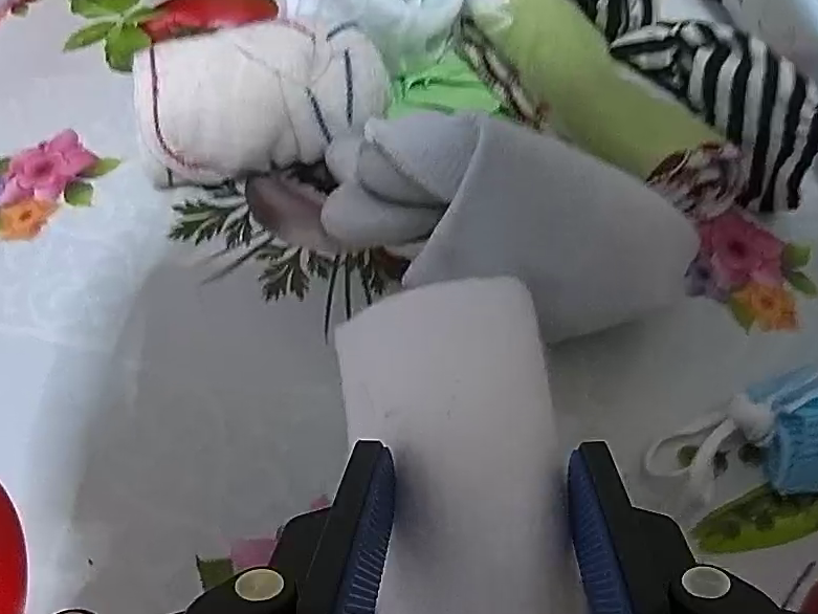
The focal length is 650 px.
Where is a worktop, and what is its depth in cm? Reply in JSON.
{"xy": [81, 350], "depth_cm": 15.0}
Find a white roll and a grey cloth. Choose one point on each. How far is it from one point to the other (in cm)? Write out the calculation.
White roll: at (441, 421), depth ≈ 12.7 cm
Grey cloth: at (564, 222), depth ≈ 14.8 cm
Offset across the image ≈ 5.0 cm
Depth offset = 14.8 − 12.7 = 2.1 cm
Total distance = √(offset across the image² + depth offset²) = √(5.0² + 2.1²) = 5.4 cm
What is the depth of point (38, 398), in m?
0.139
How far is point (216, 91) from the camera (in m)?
0.163
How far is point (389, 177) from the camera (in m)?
0.153
